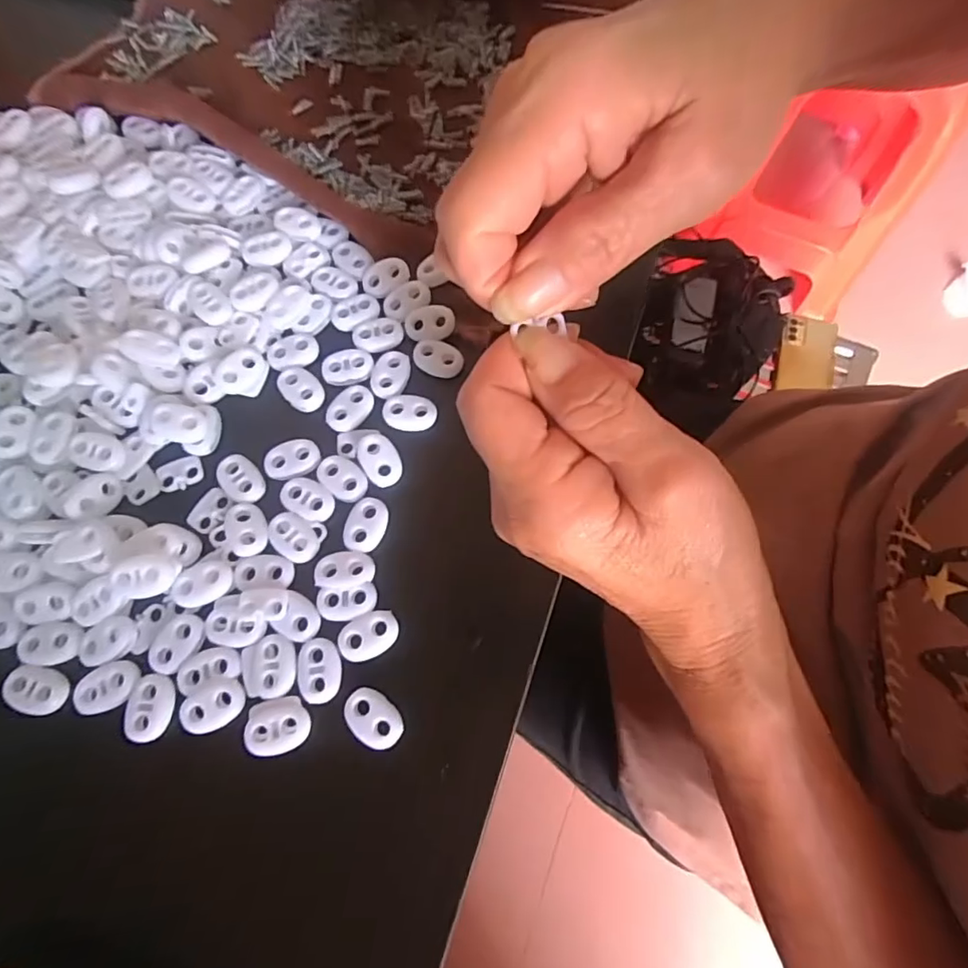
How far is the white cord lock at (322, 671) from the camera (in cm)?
20.1
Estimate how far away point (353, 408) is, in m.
0.231
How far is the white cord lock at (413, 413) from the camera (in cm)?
23.3
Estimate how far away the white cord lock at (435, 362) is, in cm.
24.0
